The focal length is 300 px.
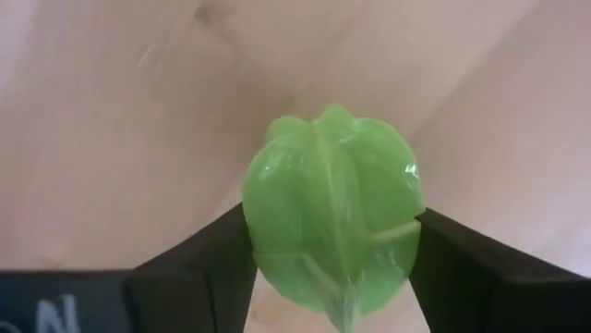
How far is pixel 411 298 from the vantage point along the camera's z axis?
0.16 meters

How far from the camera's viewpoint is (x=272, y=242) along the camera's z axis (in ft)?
0.28

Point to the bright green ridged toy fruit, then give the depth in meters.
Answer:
[333, 208], 0.077 meters

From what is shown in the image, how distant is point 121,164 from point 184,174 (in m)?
0.03

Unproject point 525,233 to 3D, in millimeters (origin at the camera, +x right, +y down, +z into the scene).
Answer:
(110, 32, 143)

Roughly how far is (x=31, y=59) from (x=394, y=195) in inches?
5.26

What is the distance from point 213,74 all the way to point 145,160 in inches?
1.85

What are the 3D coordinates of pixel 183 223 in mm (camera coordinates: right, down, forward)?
(-51, 26, 138)

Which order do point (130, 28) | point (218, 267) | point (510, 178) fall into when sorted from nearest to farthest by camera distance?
point (218, 267), point (130, 28), point (510, 178)

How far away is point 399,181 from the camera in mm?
81

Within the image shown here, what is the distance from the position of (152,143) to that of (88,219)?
5.2cm

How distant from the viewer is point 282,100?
0.12 m

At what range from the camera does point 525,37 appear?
108mm

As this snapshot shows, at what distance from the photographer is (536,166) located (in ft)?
0.42

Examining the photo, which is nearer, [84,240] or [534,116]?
[534,116]

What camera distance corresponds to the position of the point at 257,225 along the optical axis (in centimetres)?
8.5

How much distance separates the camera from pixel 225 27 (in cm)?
10.5

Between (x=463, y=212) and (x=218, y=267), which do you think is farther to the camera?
(x=463, y=212)
